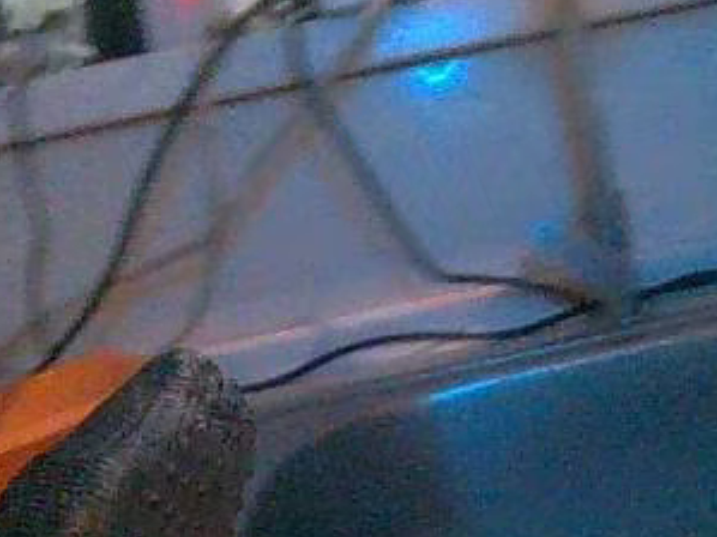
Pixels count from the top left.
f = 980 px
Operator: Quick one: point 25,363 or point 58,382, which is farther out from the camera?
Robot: Point 25,363 sits farther back.
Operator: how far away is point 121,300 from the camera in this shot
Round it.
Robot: That's 68 centimeters.
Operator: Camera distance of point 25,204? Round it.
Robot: About 67 centimeters from the camera.
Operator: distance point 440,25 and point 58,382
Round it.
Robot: Roughly 32 centimeters in a straight line.
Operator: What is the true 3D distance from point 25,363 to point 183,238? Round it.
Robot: It's about 13 centimeters.
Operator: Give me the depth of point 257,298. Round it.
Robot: Roughly 69 centimeters from the viewpoint.
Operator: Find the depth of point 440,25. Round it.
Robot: It's roughly 63 centimeters from the lens.
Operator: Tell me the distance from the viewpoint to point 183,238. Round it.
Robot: It's roughly 67 centimeters from the lens.
